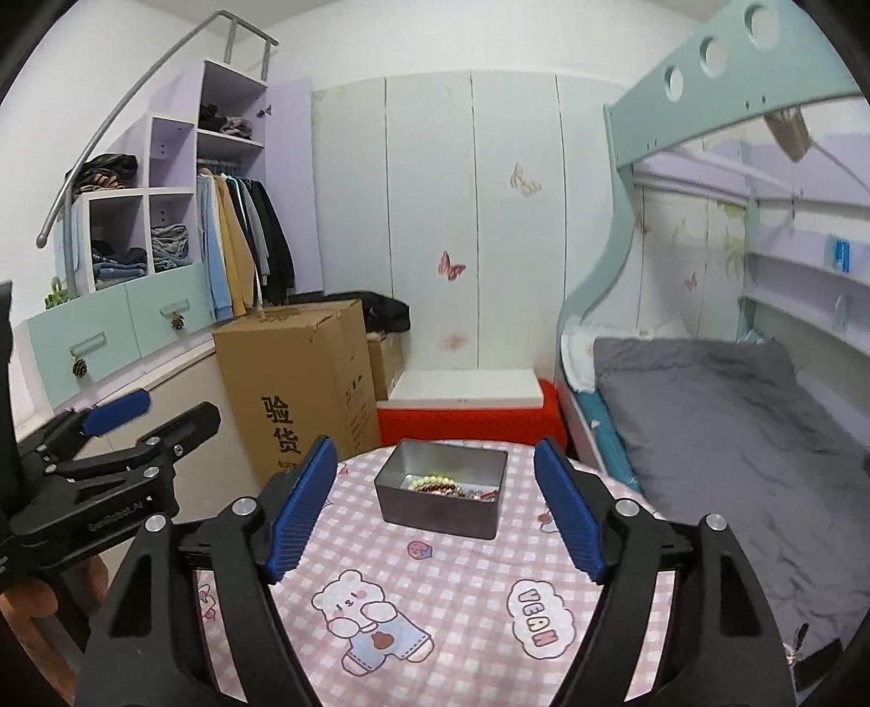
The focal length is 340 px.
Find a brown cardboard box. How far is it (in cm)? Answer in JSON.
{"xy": [385, 347], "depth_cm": 134.1}
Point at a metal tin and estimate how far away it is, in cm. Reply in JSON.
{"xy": [466, 465], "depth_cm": 42.3}
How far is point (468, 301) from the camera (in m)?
1.514
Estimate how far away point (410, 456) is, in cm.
44.4
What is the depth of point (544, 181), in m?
1.274
